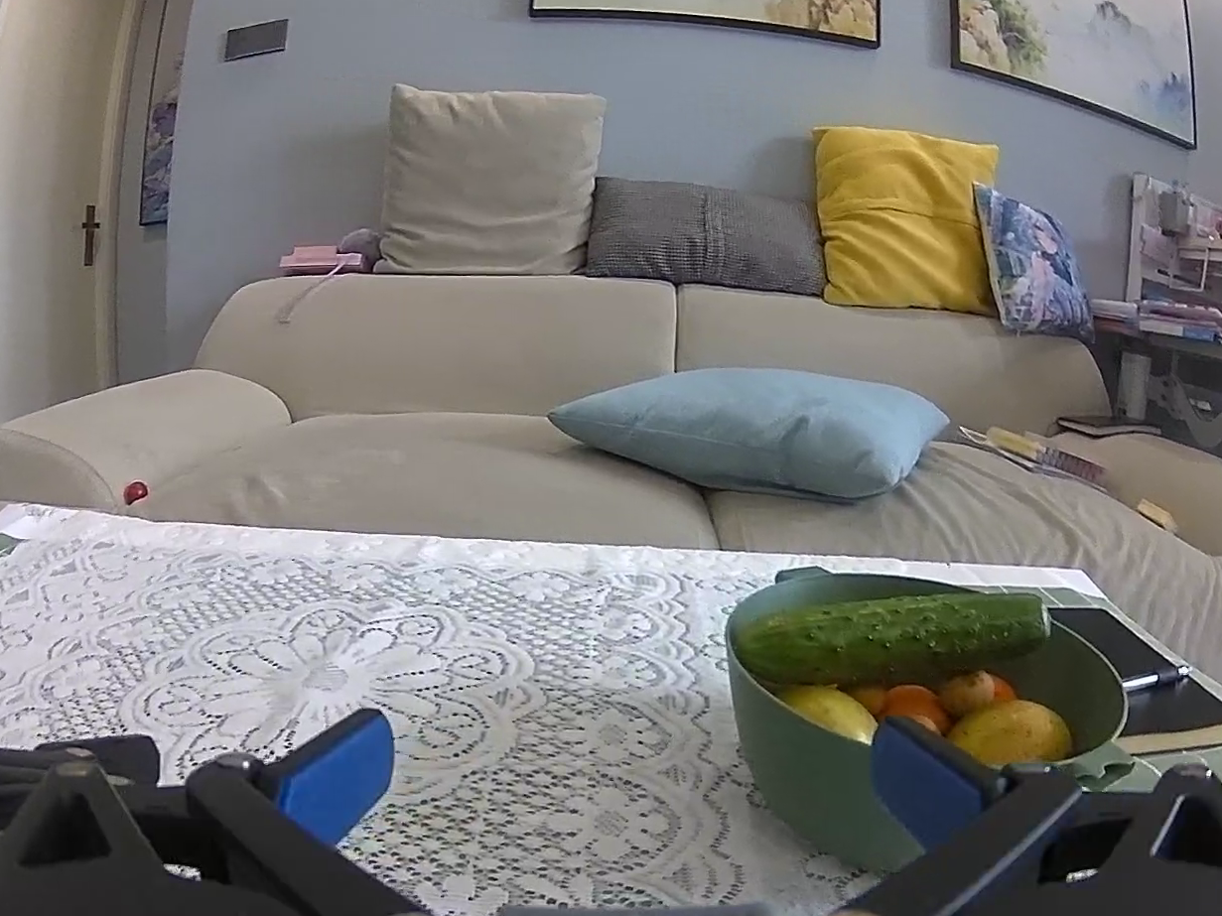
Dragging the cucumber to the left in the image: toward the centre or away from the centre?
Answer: Toward the centre
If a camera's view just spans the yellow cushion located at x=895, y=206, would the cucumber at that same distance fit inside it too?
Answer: Yes
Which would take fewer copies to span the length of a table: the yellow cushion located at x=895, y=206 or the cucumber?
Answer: The yellow cushion
